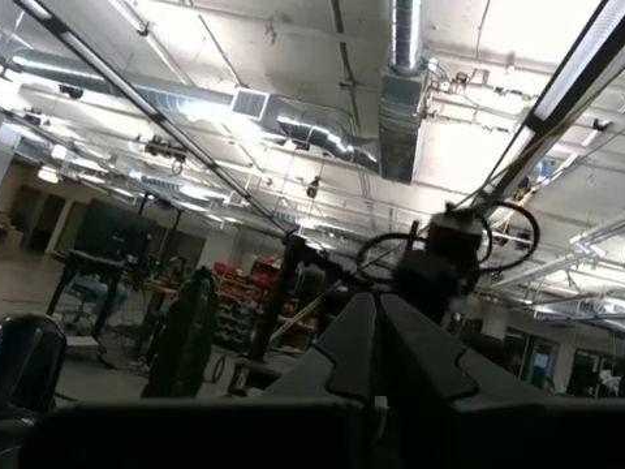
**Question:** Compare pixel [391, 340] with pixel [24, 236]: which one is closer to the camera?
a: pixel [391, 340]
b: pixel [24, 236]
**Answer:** a

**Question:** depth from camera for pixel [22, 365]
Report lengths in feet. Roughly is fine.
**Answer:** 1 foot

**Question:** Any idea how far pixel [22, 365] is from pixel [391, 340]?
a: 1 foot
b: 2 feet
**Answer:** a

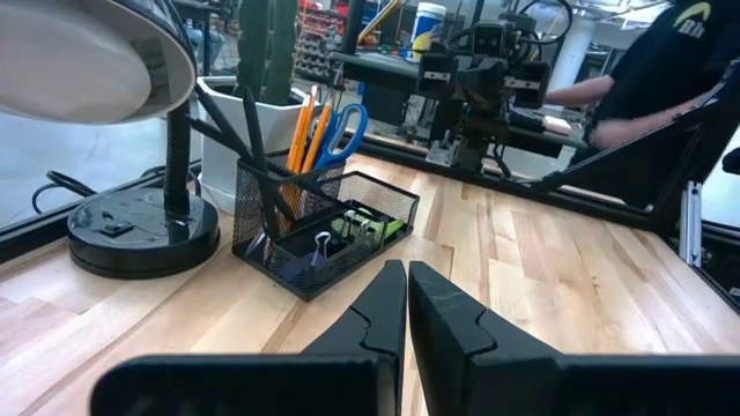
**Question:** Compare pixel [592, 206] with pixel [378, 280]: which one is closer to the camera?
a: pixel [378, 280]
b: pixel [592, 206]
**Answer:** a

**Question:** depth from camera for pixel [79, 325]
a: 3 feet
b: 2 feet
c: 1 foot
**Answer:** c

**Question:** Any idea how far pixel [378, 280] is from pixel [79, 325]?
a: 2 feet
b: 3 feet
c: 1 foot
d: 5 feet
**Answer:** c

